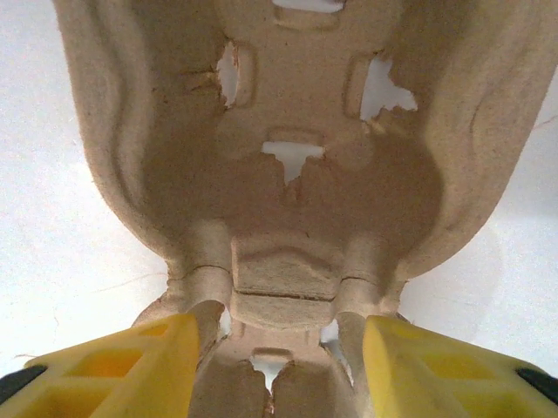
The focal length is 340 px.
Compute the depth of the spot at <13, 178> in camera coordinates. 13.3 centimetres
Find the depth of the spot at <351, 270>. 9.9 centimetres
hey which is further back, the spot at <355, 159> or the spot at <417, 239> the spot at <355, 159>
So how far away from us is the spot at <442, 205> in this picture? 8.9 centimetres
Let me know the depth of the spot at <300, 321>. 10.4 centimetres
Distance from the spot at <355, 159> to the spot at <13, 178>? 13.2 centimetres
